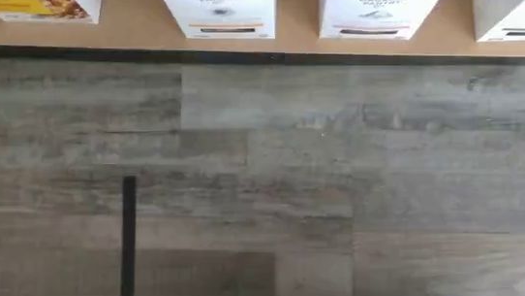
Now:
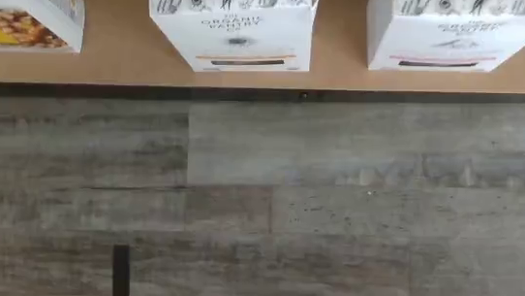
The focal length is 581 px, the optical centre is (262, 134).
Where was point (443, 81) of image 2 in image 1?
[375, 46]
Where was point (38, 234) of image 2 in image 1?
[62, 168]
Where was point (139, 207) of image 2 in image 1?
[143, 146]
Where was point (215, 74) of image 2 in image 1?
[203, 40]
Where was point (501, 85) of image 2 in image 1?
[418, 49]
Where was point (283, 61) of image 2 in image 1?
[254, 29]
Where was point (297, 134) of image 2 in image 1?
[267, 90]
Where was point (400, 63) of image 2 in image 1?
[341, 31]
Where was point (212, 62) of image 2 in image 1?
[201, 30]
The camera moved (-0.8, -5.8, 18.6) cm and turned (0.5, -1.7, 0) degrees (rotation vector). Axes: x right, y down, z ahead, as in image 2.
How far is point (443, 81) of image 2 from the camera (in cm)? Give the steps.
Same point in image 1: (375, 46)
Lens distortion: small
Corrected for the turn = (375, 46) rotated by (-0.5, 1.7, 0) degrees = (393, 51)
Parallax in x = 393 - 443 = -50 px
Pixels from centre = 393 - 262 = 131 px
Depth = (focal length · move right - pixels from centre · move ahead) / parallax = (581 · (-0.8) - 131 · 18.6) / (-50) = (-464.8 - 2436.6) / (-50) = -2901.4 / (-50) = 58.0 cm
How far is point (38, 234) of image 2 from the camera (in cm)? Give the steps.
Same point in image 1: (62, 168)
Lens distortion: small
Corrected for the turn = (62, 168) rotated by (-0.5, 1.7, 0) degrees = (81, 173)
Parallax in y = 173 - 234 = -61 px
Pixels from centre = 173 - 134 = 39 px
Depth = (focal length · move down - pixels from centre · move ahead) / parallax = (581 · (-5.8) - 39 · 18.6) / (-61) = (-3369.8 - 725.4) / (-61) = -4095.2 / (-61) = 67.1 cm
